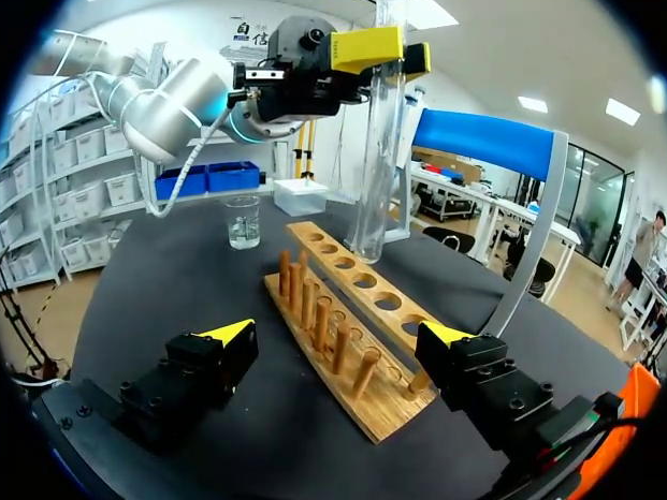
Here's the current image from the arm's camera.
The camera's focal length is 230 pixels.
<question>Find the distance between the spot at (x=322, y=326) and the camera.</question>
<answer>0.6 ft.</answer>
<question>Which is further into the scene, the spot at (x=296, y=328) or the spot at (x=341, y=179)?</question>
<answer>The spot at (x=341, y=179).</answer>
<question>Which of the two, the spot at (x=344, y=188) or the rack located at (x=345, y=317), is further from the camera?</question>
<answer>The spot at (x=344, y=188).</answer>
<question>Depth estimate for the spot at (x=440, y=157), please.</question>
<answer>9.2 ft.</answer>
